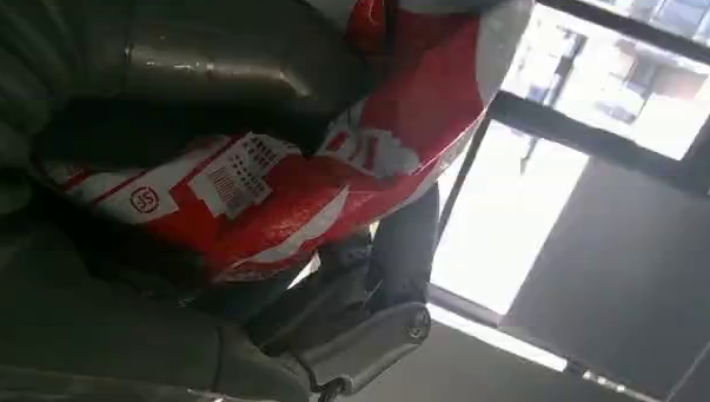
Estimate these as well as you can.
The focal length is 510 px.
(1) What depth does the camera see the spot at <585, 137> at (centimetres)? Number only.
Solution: 175.0
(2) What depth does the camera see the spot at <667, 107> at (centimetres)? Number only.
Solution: 164.6
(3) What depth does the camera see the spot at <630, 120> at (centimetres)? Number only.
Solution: 170.3
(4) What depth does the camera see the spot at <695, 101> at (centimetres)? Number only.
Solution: 160.8
